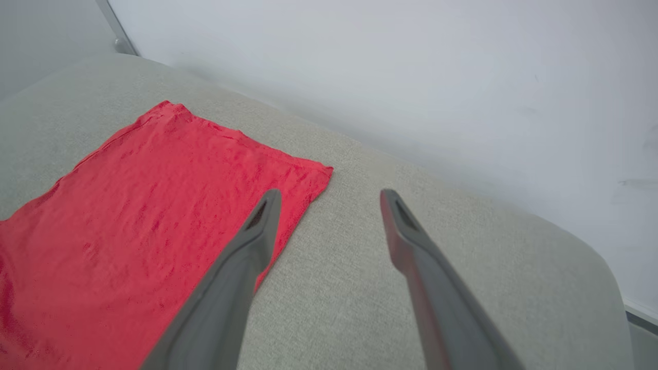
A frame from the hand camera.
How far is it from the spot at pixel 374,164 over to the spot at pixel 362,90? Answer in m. Around 0.214 m.
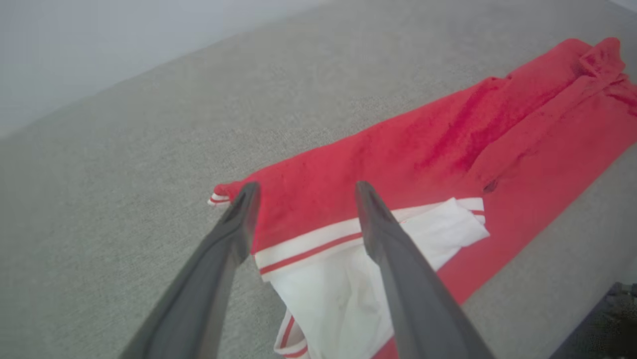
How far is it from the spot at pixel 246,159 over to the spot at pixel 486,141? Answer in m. Around 0.230 m.
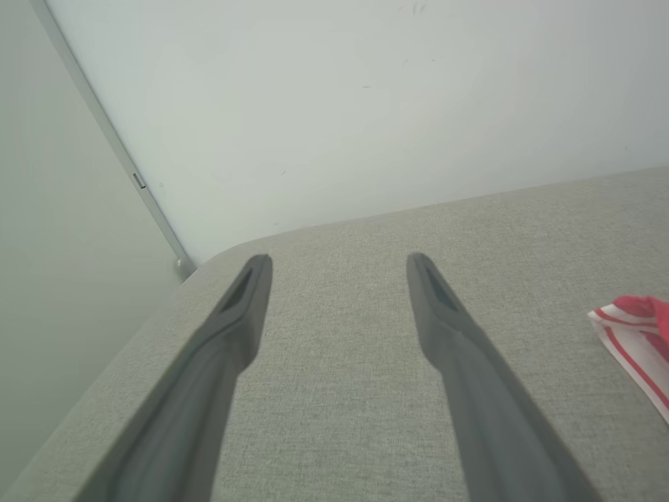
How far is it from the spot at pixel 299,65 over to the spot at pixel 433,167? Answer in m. Around 0.311 m.
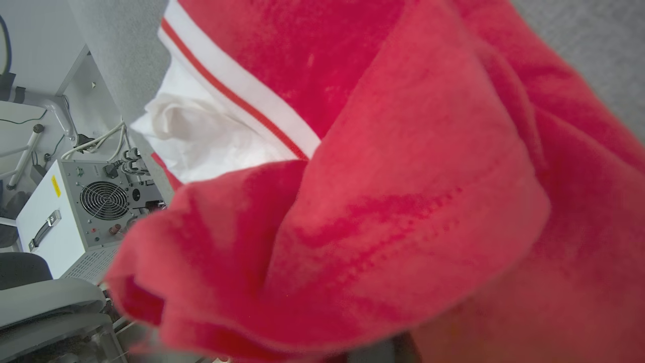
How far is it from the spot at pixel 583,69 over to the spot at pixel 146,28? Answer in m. Around 0.219 m.
